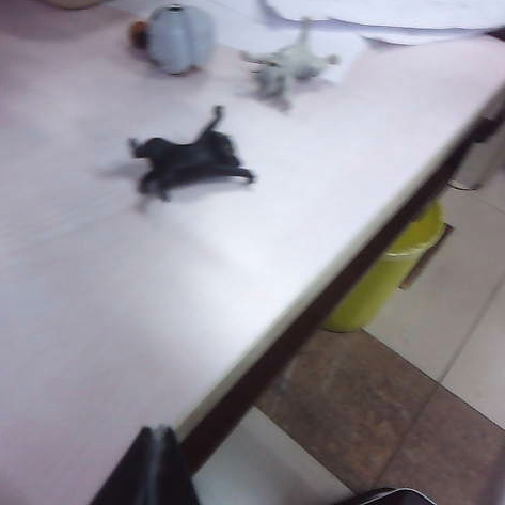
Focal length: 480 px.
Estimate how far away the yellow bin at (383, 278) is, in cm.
91.4
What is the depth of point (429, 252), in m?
1.152
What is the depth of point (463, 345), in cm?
99.6
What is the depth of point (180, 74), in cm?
29.9
